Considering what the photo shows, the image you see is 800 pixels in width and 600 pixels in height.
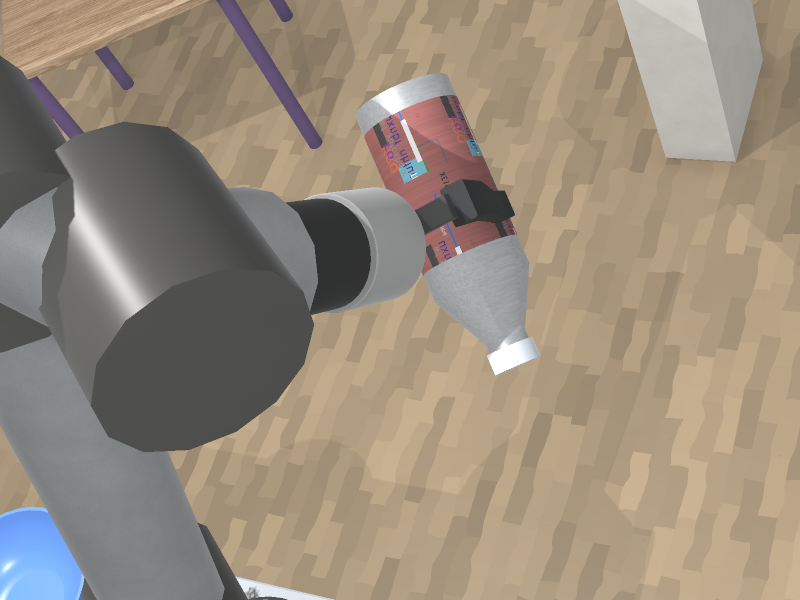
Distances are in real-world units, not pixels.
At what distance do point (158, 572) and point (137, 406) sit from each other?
294mm

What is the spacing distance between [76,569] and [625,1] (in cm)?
128.1

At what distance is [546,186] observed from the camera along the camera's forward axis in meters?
2.46

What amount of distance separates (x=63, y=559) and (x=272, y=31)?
6.214ft

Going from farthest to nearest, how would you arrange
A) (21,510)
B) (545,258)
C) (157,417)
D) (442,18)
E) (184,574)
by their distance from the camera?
(442,18) > (545,258) > (21,510) > (184,574) > (157,417)

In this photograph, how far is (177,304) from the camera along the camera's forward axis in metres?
0.56

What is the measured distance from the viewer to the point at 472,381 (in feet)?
7.54

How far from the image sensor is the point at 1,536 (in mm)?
1229

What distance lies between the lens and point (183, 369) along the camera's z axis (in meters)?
0.58

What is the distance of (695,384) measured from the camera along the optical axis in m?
2.16

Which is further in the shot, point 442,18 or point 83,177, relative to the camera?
point 442,18

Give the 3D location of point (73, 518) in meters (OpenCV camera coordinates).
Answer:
(-0.188, 0.126, 0.796)

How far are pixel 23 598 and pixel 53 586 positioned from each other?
0.098ft

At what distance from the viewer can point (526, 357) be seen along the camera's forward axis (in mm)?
829

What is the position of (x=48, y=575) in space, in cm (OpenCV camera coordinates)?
(-31.0, 24.3, 121.8)

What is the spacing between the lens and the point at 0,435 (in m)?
2.59

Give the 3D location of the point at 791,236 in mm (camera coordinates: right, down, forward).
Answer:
(634, -103, 2238)

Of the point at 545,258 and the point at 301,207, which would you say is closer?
the point at 301,207

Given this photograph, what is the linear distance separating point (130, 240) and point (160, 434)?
0.293ft

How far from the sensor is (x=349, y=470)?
7.510ft

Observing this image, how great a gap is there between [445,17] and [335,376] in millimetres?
822

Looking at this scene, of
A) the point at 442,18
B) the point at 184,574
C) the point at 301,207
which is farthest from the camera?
the point at 442,18

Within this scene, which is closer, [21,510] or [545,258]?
[21,510]
